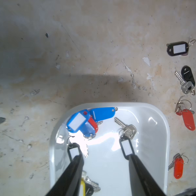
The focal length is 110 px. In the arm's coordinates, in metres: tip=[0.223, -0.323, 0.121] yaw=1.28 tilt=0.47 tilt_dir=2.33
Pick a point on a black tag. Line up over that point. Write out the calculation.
Black tag: pixel (126, 149)
Spot straight below the gripper: (95, 126)
Offset right in the picture ≈ 0.061 m
Offset up in the picture ≈ -0.052 m
Picture right, in the arm's axes = (cos(yaw), sin(yaw)) = (cos(1.28), sin(1.28)) = (0.287, 0.958)
Picture up, in the arm's axes = (-sin(yaw), cos(yaw)) = (-0.958, 0.287)
Move = offset right × picture right + offset up × picture up = 0.061 × (0.287, 0.958) + (-0.052) × (-0.958, 0.287) = (0.067, 0.044) m
Target = tip + move = (0.223, -0.323) + (0.067, 0.044) = (0.290, -0.279) m
Distance to move = √(0.067² + 0.044²) = 0.080 m
Already lined up (within 0.02 m)? 0.080 ≥ 0.02, so no
